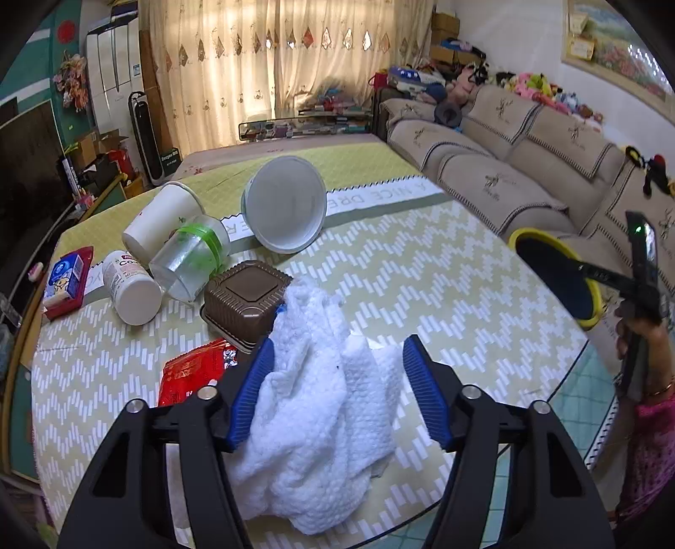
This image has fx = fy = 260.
camera-to-white bowl at (287,202) distance: 23.3 cm.
depth of the white paper cup at (162,224): 21.8 cm.
est. distance the white paper cup at (162,224) to the point at (380,408): 25.2 cm.
